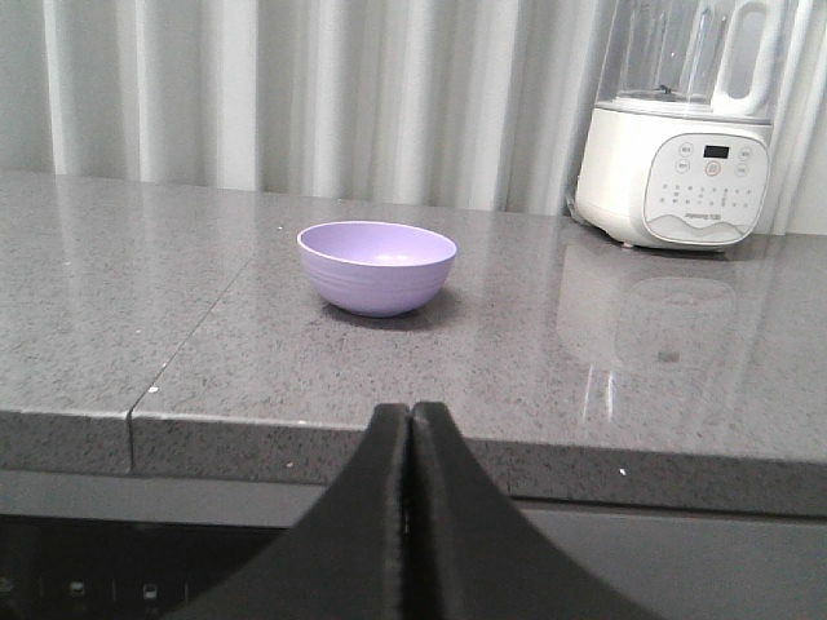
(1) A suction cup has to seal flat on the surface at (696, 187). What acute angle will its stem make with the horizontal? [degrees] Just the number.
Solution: 1
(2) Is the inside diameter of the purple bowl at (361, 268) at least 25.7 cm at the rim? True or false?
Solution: false
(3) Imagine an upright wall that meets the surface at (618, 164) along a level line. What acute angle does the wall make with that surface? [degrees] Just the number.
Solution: 1
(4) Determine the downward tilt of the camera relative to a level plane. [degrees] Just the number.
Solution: 21
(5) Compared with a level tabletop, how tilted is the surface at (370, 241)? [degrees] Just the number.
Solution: 68
